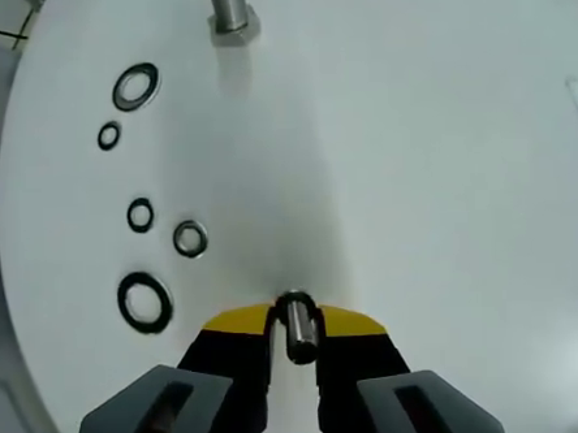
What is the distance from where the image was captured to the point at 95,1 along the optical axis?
146mm

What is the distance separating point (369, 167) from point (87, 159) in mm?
165

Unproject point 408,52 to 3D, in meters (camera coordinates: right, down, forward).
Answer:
(0.080, -0.105, 0.146)

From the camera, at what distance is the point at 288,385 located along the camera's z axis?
12.6 cm

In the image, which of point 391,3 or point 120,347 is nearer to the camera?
point 120,347

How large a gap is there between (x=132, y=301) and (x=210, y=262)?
5.2cm

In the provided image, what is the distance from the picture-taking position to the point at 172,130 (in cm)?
13.7

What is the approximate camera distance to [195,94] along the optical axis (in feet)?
0.456

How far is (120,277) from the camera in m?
0.129

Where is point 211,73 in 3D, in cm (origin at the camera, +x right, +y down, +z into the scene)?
(-4.5, -8.2, 14.0)

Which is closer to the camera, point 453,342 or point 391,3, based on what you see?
point 453,342

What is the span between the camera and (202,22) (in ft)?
0.472

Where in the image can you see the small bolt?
(300,325)

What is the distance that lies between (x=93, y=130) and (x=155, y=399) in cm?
15.8

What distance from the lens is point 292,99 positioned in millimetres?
140

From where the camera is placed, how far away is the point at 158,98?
5.44 inches

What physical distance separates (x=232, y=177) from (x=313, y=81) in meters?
0.071
